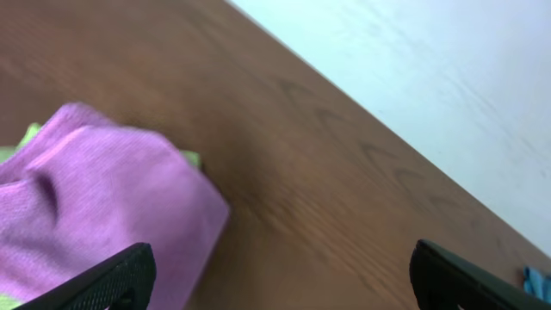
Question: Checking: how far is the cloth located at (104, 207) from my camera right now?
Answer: 19.2 cm

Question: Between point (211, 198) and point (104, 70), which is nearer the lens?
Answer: Point (211, 198)

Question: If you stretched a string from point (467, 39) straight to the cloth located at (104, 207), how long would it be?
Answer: 58.8 cm

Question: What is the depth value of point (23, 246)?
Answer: 15.4 cm

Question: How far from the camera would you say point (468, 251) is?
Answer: 57.5 cm

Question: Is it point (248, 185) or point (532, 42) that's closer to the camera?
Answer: Point (248, 185)

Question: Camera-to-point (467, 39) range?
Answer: 48.3 cm

